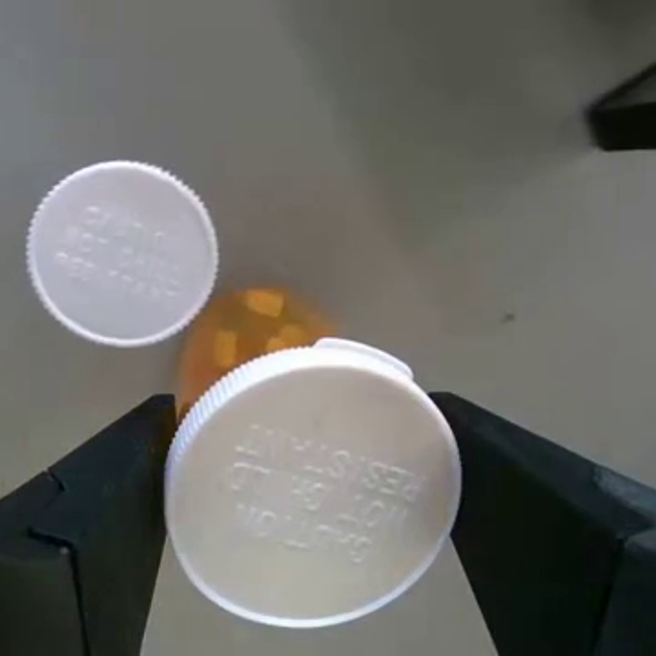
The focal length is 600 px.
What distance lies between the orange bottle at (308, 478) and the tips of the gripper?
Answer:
2.5 cm
